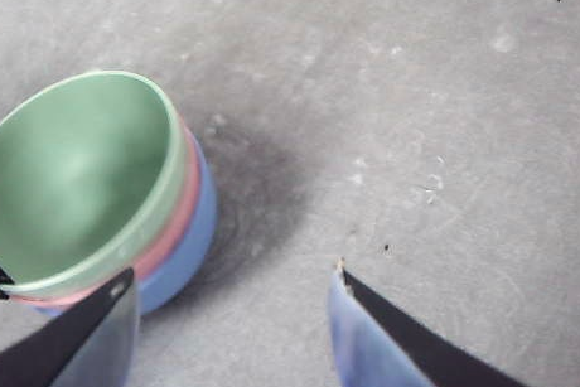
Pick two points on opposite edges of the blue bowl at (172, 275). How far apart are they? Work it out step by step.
Physical size ≈ 8.7 cm
Opposite edges: (157, 308), (210, 172)
Size in the image = √((210 - 157)² + (308 - 172)²) = 146 px
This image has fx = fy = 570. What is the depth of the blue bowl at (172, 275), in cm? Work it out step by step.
Depth = focal length × physical size / size in the image = 570 × 8.7 / 146 = 34.0 cm
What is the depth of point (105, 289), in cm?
11.5
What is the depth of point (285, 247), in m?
0.382
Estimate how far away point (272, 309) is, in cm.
36.3
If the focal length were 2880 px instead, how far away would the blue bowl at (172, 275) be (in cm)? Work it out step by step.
Depth = focal length × physical size / size in the image = 2880 × 8.7 / 146 = 171.6 cm
